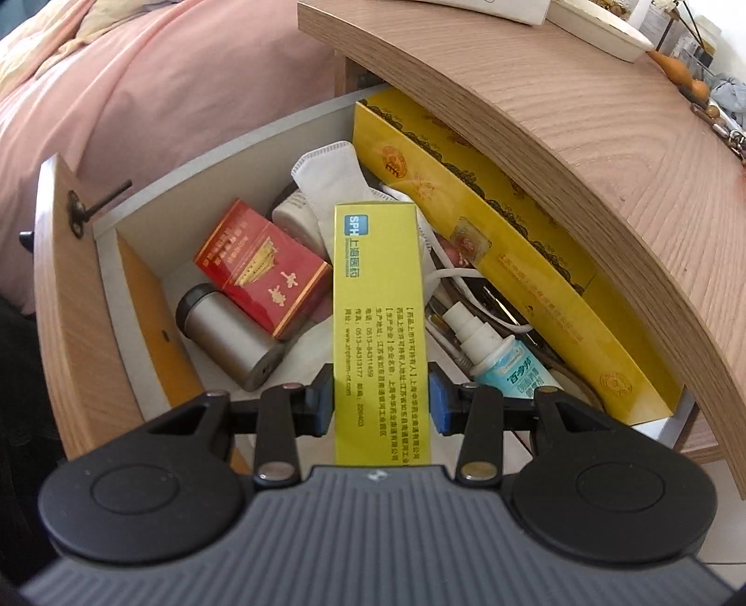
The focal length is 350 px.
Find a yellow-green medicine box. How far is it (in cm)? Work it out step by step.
Position in the image: (377, 303)
Edge pixels: (333, 333), (425, 332)
Size in the image = √((425 - 333)² + (333 - 332)²) = 92 px
Actual size ≈ 3.5 cm
Depth = focal length × actual size / size in the image = 350 × 3.5 / 92 = 13.3 cm
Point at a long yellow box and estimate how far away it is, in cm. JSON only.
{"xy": [490, 232], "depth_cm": 18.4}
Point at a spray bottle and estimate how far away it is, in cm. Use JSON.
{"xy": [493, 350], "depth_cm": 19.1}
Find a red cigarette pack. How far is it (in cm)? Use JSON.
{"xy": [263, 265], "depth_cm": 20.1}
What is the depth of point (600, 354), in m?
0.161
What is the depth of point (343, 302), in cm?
13.7
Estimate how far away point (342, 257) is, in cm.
15.3
